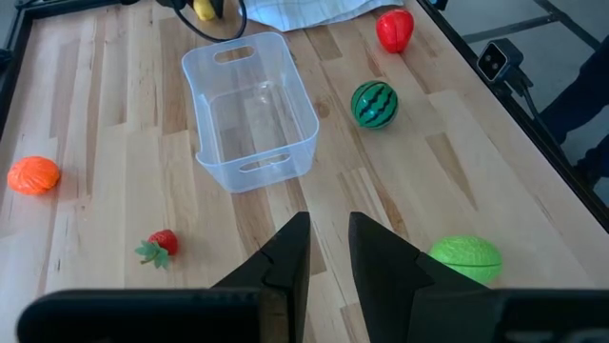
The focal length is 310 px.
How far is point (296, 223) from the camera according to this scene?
9.4 cm

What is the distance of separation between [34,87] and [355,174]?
0.550 meters

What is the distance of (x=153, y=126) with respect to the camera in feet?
1.494

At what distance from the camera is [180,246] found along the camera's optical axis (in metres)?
0.362

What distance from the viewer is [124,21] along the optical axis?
1.940 feet

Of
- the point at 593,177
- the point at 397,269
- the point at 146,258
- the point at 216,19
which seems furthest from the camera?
the point at 216,19

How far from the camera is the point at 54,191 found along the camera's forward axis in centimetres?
40.7

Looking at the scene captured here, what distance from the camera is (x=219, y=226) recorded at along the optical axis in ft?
1.221

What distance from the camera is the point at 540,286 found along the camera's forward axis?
32.2cm

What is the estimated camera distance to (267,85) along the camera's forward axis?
1.590 ft

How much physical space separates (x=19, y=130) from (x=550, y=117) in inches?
30.69

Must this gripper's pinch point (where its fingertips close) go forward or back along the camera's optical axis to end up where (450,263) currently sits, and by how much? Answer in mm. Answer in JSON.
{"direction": "forward", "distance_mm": 197}

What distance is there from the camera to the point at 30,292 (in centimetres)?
34.3

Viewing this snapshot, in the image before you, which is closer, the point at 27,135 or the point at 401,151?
the point at 401,151

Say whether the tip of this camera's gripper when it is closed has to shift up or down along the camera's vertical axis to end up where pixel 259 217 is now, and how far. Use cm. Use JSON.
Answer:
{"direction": "down", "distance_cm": 3.3}

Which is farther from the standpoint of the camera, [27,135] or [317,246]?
[27,135]

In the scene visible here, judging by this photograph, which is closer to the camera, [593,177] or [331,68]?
[593,177]

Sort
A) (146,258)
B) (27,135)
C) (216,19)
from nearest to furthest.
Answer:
1. (146,258)
2. (27,135)
3. (216,19)

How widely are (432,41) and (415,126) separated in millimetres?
189

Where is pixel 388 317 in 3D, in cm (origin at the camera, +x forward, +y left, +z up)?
(7.1, -1.9, -3.3)

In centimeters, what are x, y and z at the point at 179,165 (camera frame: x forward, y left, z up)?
(41.8, 17.4, 1.3)

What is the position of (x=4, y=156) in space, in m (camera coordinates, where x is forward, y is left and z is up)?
(0.440, 0.436, 0.026)

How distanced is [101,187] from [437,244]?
16.68 inches

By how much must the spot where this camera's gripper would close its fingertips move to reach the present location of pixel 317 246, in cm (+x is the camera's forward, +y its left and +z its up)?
(24.5, -0.2, -6.3)

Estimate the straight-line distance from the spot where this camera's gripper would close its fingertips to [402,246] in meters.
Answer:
0.034

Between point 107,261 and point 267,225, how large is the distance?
19.2 centimetres

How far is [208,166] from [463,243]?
27.9 centimetres
